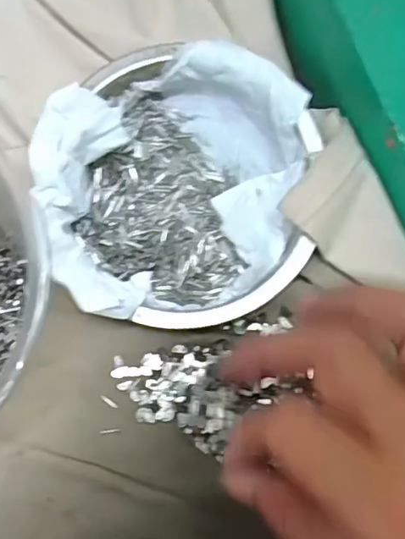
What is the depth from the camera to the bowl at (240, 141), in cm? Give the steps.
Opposite edges: (30, 145), (317, 145)
Physical span across the line of sight ~ 12.7 cm
Span in the image = 317 - 30 = 287 px
Focal length ~ 540 px
Distance = focal length * physical span / span in the image = 540 * 12.7 / 287 = 23.9 cm
